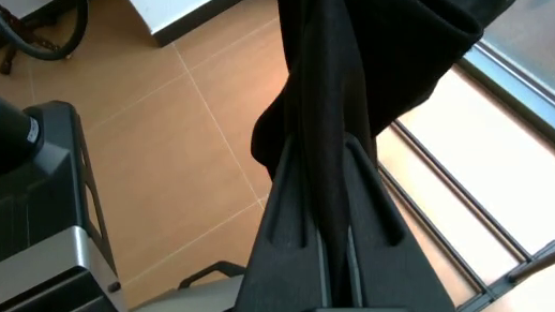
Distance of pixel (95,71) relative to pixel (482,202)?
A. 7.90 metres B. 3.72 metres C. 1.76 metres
C

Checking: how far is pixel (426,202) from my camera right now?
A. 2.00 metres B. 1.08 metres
B

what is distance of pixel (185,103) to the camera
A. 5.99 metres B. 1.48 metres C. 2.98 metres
B

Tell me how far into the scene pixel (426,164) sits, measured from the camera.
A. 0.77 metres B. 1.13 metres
B

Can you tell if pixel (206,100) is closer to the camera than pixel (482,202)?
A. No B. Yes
A

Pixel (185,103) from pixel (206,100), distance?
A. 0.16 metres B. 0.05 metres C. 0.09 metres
C

